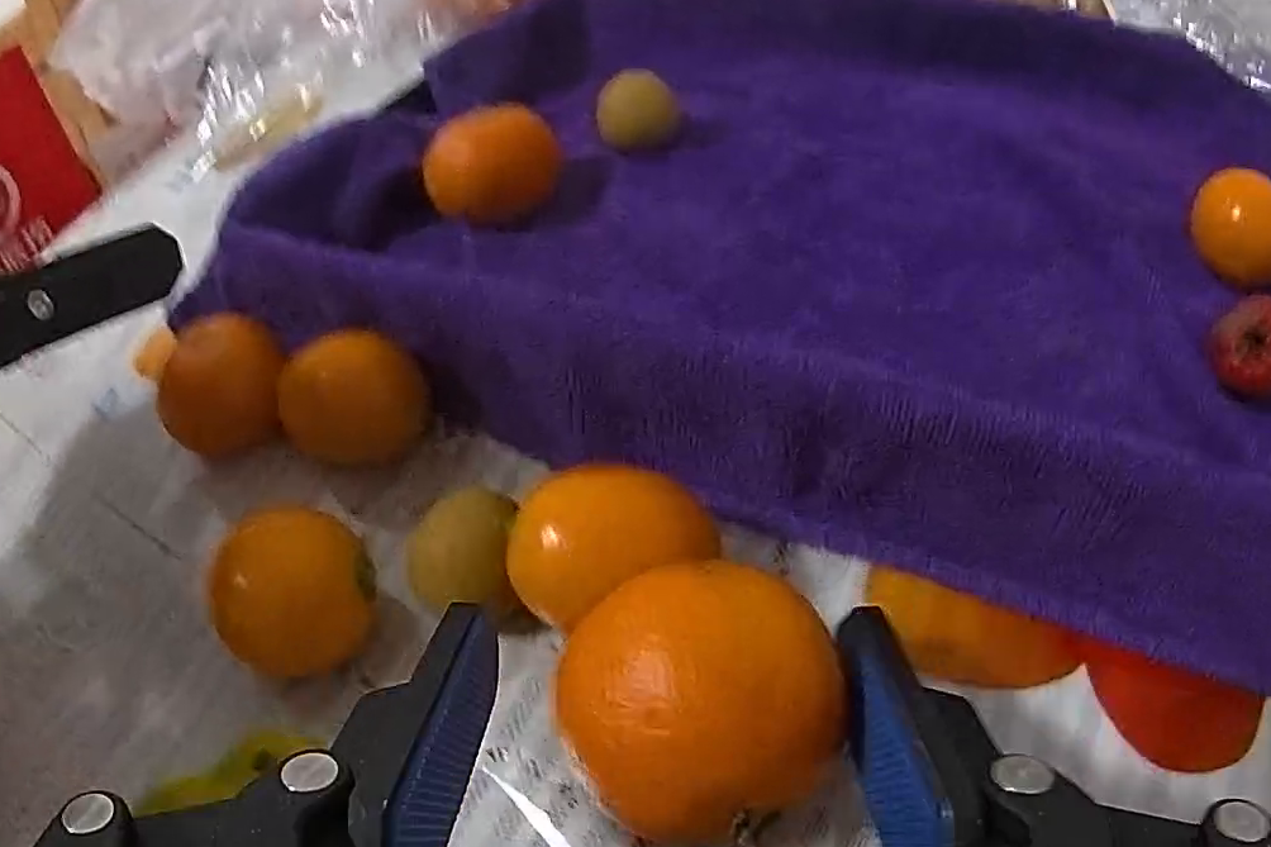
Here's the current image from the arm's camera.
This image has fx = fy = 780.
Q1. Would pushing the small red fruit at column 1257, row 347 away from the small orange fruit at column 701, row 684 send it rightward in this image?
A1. yes

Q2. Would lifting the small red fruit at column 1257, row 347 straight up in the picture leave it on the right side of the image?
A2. yes

